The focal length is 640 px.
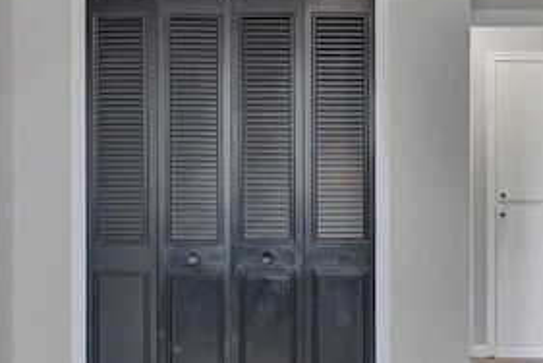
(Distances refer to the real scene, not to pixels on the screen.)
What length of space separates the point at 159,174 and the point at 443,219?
3.98 ft

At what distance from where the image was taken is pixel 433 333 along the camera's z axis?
8.46ft

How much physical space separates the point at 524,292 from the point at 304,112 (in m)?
2.52

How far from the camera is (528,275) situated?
428 centimetres

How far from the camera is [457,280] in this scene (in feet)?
8.41

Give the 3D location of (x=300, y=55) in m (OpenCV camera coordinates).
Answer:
(0.13, -0.53, 2.72)

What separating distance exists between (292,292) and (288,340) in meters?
0.21

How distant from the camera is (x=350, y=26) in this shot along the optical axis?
268 centimetres

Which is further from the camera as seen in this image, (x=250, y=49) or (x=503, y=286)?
(x=503, y=286)

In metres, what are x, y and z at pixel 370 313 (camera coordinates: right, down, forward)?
(0.42, 0.56, 2.65)

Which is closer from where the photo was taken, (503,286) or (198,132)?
(198,132)

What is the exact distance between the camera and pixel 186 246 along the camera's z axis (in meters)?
2.78

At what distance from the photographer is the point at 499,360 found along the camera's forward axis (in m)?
4.24

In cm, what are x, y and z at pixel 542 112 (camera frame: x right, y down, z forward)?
(193, -49, 431)

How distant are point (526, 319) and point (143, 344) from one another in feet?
9.10

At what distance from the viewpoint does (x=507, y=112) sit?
14.2 ft

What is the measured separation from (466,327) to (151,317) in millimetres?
1335

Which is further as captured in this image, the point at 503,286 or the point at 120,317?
the point at 503,286

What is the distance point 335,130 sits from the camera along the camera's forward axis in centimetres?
269

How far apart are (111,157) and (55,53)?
1.60 ft

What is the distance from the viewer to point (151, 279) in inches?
110
